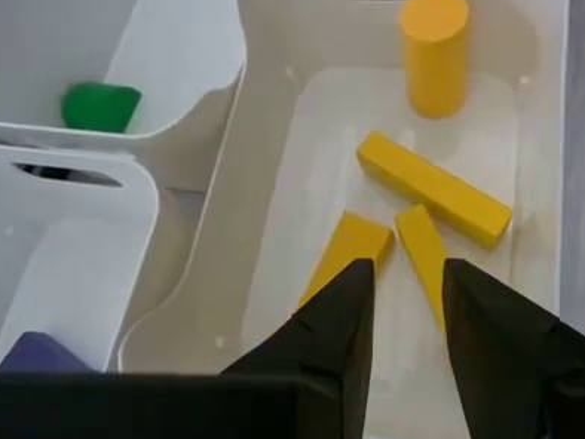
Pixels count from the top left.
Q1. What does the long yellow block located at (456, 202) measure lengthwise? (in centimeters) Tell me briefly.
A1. Along its longest axis, the long yellow block located at (456, 202) measures 7.7 cm.

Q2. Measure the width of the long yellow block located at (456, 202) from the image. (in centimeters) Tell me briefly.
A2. The physical width of the long yellow block located at (456, 202) comes out to 1.8 cm.

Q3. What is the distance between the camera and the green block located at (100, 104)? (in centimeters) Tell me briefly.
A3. The depth of the green block located at (100, 104) is 28.4 cm.

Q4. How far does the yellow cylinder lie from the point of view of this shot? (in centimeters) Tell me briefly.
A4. From where the picture was taken, the yellow cylinder is about 20.5 cm away.

